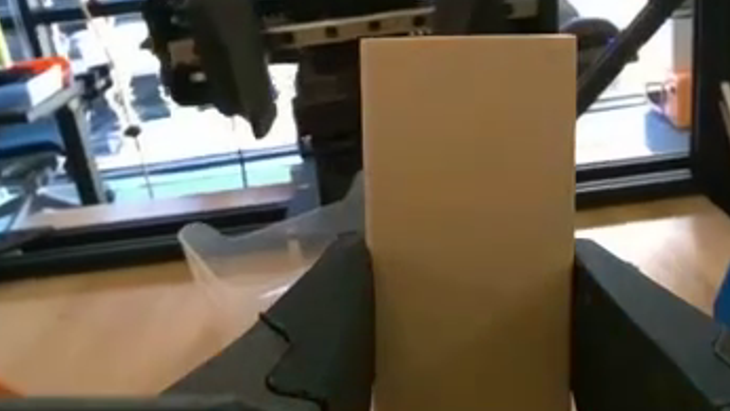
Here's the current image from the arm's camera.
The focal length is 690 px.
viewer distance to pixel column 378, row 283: 9.9 cm
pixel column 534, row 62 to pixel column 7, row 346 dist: 61.1 cm
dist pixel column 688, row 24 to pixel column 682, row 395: 65.1 cm
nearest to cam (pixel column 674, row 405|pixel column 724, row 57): Pixel column 674, row 405
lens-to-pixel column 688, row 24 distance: 62.1 cm
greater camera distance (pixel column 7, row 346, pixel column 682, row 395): Pixel column 7, row 346
